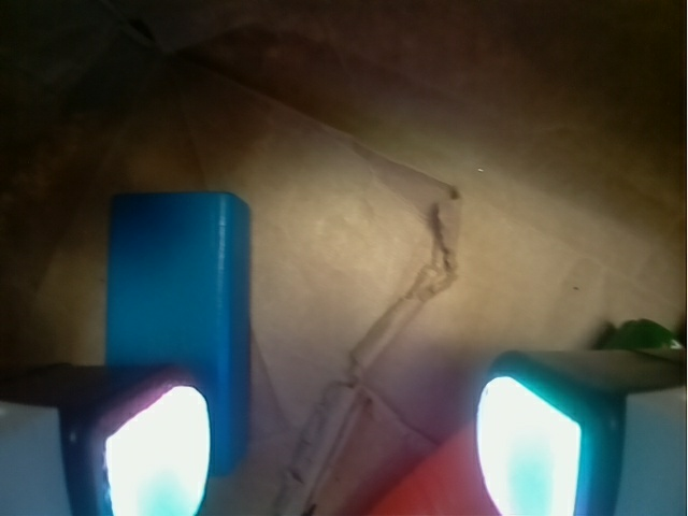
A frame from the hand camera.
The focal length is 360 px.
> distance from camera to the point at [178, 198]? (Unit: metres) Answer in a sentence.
Along the camera's viewing axis, the point at [178, 198] is 0.097 m out.
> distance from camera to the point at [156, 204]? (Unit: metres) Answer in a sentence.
Along the camera's viewing axis, the point at [156, 204] is 0.097 m out.
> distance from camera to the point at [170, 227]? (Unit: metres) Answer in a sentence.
Along the camera's viewing axis, the point at [170, 227] is 0.097 m out.
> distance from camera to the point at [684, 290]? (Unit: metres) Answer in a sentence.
Along the camera's viewing axis, the point at [684, 290] is 0.098 m out.
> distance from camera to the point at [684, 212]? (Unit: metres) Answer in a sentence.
Along the camera's viewing axis, the point at [684, 212] is 0.101 m out.
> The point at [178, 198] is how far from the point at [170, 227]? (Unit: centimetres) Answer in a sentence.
The actual distance between the point at [170, 227] and the point at [178, 198] is close to 0.8 cm.
